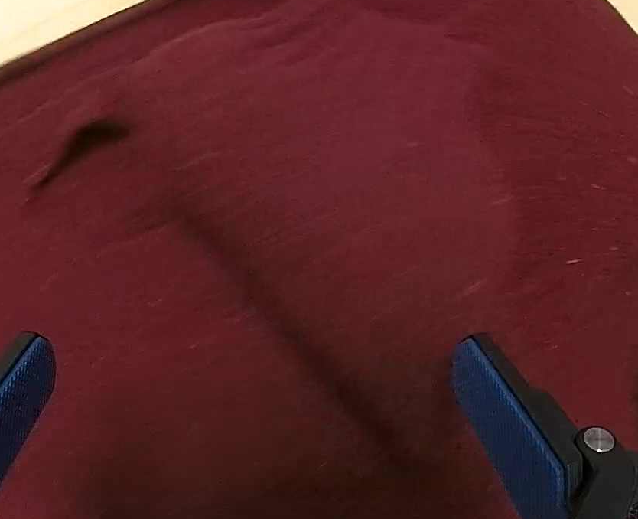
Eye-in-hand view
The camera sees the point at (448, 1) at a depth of 196 mm.
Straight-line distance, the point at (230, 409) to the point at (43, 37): 199 mm.
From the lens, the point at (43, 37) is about 189 mm away.
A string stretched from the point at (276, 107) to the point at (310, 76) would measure 20 mm.
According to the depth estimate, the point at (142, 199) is 176 mm from the camera.
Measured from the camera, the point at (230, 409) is 168 mm away.
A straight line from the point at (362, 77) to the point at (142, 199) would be 102 mm long.
